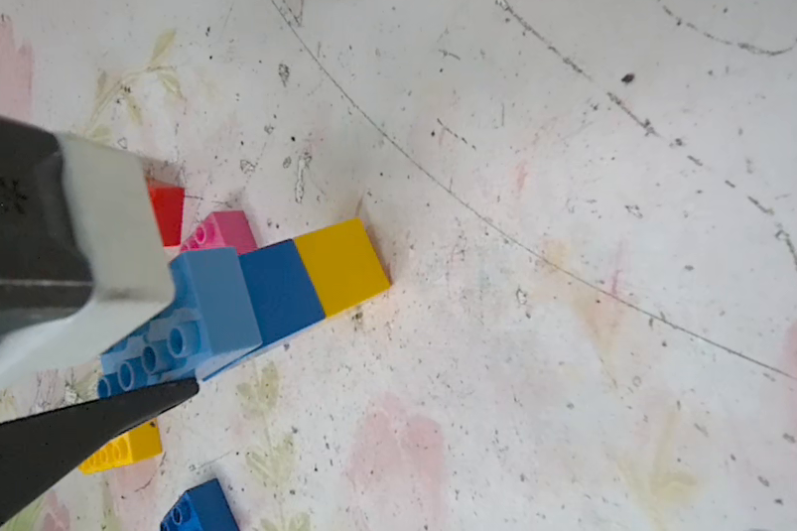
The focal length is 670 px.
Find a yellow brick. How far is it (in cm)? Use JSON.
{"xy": [340, 256], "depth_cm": 26.8}
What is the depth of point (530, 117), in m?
0.24
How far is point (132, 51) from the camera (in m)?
0.41
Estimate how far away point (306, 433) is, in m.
0.32
